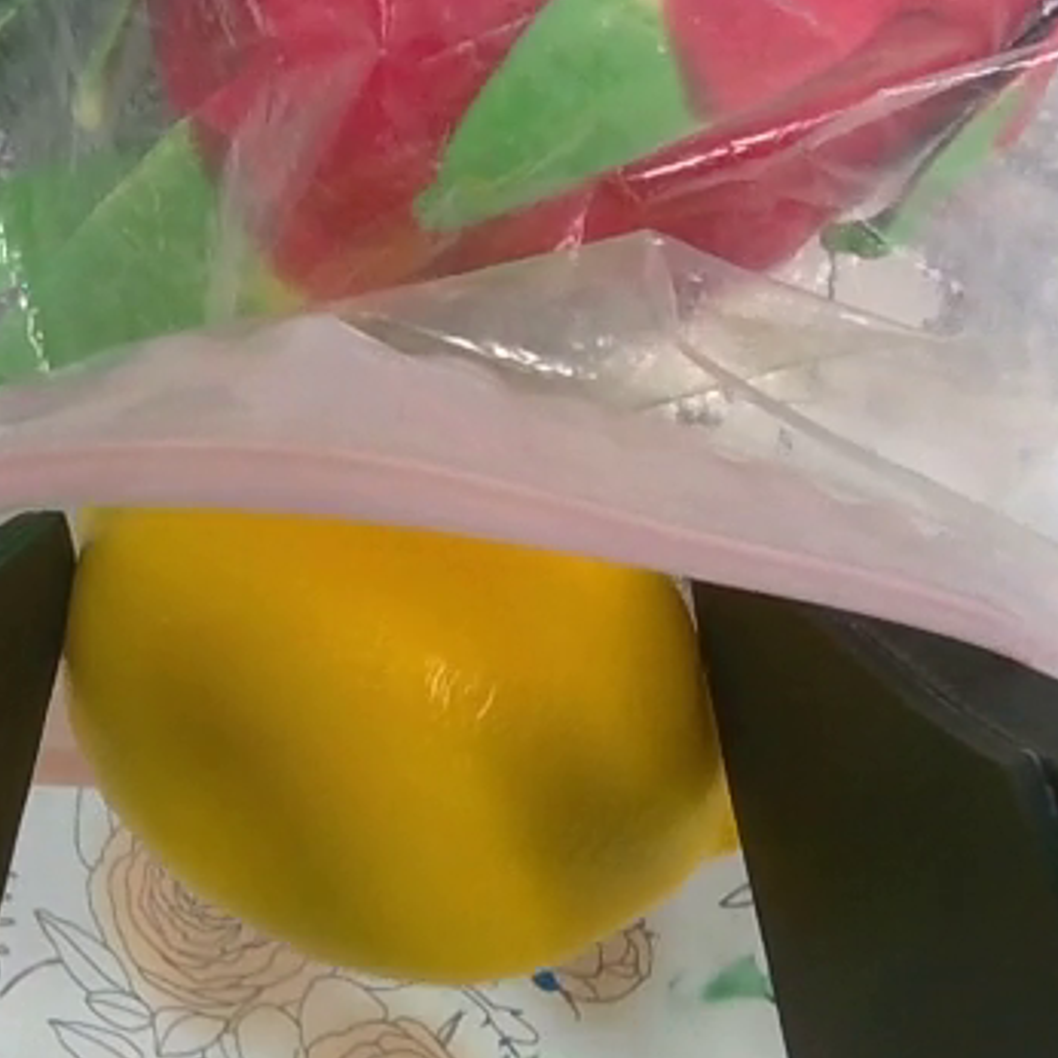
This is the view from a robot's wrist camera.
Need to know how long the yellow lemon at pixel (389, 762) is before moving on. (in cm) Just the number. Answer: 7.6
Quick check: width of the yellow lemon at pixel (389, 762) (cm)? Just the number. Answer: 4.8
